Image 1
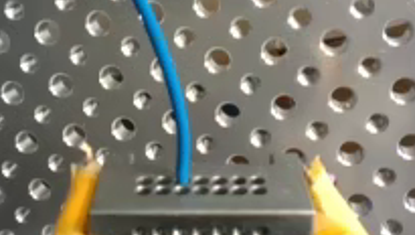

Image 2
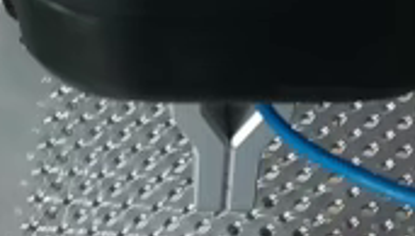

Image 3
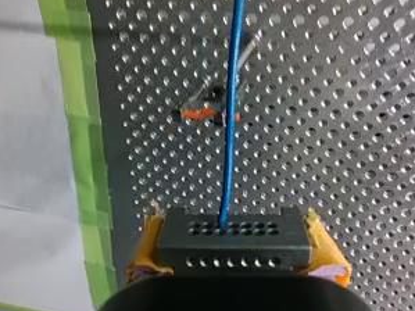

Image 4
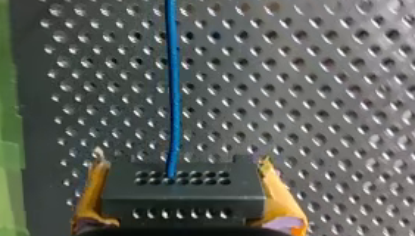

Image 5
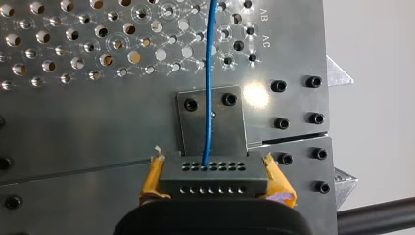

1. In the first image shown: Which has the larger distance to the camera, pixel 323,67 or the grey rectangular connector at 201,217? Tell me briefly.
The more distant is pixel 323,67.
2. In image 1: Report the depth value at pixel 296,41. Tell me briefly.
8.1 inches.
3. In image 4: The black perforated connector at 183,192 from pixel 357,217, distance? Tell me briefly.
Roughly 11.6 inches.
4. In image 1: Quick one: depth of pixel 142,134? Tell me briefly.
Looks like 8.9 inches.
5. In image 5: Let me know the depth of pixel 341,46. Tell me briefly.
10.8 inches or so.
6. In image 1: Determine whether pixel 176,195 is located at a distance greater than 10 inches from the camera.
no
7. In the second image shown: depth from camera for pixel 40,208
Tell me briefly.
It's 18.6 inches away.
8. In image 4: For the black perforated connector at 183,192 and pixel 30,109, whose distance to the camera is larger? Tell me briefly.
The more distant is pixel 30,109.
